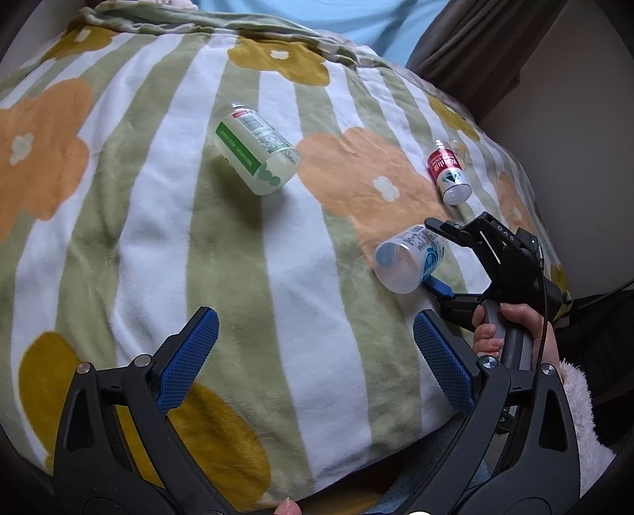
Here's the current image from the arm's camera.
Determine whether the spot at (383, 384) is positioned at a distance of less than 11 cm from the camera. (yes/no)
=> no
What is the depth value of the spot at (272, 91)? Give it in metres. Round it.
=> approx. 0.36 m
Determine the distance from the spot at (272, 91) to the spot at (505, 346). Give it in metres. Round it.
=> approx. 0.48 m
